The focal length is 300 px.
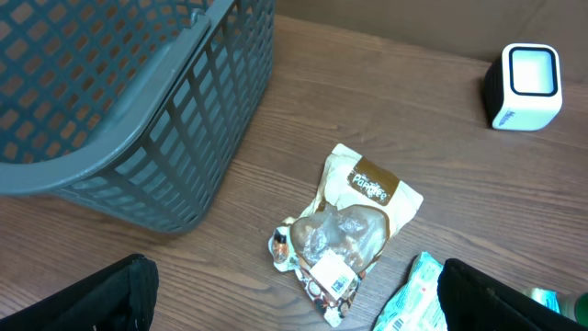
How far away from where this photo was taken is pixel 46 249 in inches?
16.84

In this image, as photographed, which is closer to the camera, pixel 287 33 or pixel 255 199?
pixel 255 199

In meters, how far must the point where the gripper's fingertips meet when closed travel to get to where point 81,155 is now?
0.18

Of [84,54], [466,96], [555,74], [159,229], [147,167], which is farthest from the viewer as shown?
[466,96]

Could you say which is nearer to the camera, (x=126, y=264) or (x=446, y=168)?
(x=126, y=264)

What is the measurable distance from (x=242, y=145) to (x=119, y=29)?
10.72 inches

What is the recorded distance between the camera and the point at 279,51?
61.4cm

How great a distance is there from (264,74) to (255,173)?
0.524 feet

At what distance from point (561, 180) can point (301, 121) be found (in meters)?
0.43

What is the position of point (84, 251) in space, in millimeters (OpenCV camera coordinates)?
(-303, 123, 426)

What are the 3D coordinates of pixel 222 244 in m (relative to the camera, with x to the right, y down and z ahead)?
(-0.104, 0.111, 0.427)

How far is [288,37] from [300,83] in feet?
0.44

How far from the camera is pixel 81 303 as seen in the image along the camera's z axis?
2.59 inches

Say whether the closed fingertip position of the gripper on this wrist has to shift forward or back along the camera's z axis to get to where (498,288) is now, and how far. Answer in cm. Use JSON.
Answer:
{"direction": "back", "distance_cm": 2.3}

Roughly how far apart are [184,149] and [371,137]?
1.071ft

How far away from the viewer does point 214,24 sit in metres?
0.27

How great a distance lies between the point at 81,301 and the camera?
6.6 centimetres

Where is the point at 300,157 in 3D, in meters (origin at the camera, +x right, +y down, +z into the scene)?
(0.009, -0.014, 0.493)

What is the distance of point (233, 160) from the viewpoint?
1.612 feet

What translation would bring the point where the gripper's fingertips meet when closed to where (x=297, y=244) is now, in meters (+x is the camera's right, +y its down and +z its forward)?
(0.004, 0.067, 0.292)

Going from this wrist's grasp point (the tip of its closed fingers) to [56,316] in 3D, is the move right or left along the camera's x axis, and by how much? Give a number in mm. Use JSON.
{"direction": "left", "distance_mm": 47}

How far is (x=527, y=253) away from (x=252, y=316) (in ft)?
1.28

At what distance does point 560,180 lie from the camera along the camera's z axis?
467 mm

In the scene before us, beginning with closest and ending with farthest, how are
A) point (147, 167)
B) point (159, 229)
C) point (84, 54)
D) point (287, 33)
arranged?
point (147, 167) < point (159, 229) < point (84, 54) < point (287, 33)

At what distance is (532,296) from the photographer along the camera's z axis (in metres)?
0.35

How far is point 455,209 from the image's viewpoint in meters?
0.45

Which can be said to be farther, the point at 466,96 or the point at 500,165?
the point at 466,96
